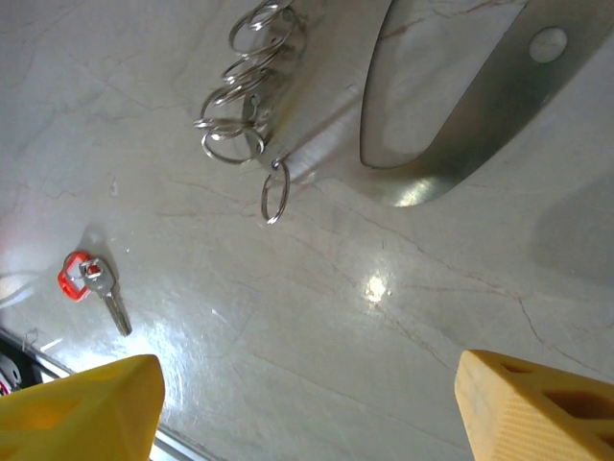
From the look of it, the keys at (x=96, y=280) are twenty-three centimetres from the camera.
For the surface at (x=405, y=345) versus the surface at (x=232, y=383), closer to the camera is the surface at (x=405, y=345).
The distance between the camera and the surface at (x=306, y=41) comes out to twelve centimetres.
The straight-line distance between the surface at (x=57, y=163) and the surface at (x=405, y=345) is twenty-one centimetres.
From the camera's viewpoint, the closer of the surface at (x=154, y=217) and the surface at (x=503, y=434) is the surface at (x=503, y=434).
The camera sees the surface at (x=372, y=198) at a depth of thirteen centimetres.
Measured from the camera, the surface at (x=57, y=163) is twenty-two centimetres away.
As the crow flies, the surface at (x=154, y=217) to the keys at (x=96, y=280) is eight centimetres.
